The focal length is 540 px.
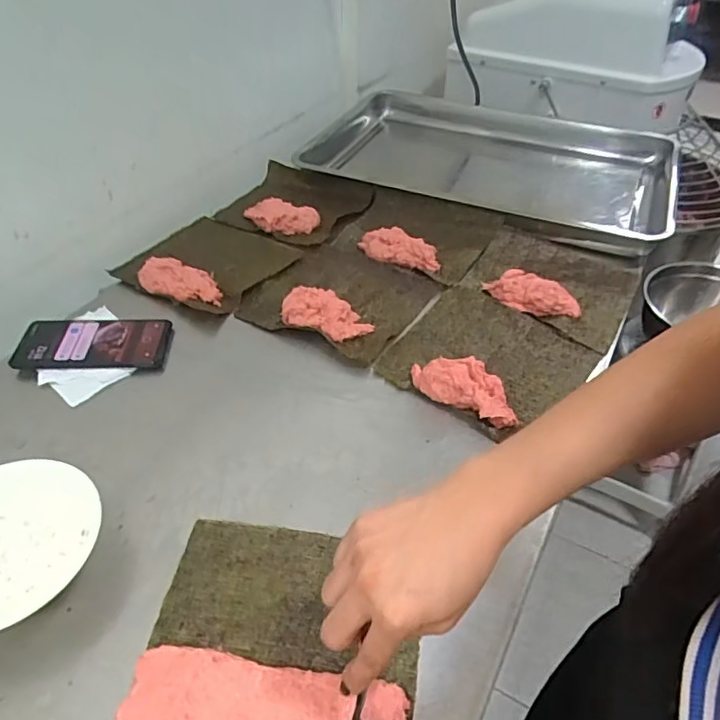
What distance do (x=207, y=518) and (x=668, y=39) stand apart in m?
1.30

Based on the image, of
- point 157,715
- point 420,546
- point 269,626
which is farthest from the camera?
point 269,626

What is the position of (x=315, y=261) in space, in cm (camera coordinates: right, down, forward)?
(-6.1, -13.6, 74.4)

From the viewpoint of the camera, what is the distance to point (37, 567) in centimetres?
43.4

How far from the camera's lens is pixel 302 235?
31.75 inches

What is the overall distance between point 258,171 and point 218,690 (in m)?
0.82

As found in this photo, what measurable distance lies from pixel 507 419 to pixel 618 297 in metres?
0.28

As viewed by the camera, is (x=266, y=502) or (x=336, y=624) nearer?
(x=336, y=624)

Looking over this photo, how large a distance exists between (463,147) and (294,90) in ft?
1.17

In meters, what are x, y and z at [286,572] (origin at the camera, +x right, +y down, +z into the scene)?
(-0.060, 0.174, 0.443)

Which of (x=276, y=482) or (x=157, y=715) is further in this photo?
(x=276, y=482)

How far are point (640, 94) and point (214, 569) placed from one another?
47.64 inches

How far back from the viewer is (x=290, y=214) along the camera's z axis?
0.80 metres

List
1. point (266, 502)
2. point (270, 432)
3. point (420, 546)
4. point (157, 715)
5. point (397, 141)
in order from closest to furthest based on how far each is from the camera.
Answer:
1. point (420, 546)
2. point (157, 715)
3. point (266, 502)
4. point (270, 432)
5. point (397, 141)

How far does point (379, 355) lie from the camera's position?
62.4cm

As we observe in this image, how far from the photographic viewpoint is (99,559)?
45.6cm

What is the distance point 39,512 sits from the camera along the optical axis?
1.520ft

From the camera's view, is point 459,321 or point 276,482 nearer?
point 276,482

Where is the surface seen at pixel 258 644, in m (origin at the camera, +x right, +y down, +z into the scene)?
(-0.075, 0.210, 0.401)

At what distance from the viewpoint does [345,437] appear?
0.54 metres

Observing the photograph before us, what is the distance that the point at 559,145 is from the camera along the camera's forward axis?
1016 mm

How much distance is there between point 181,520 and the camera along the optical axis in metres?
0.48

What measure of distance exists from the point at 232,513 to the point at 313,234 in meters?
0.45
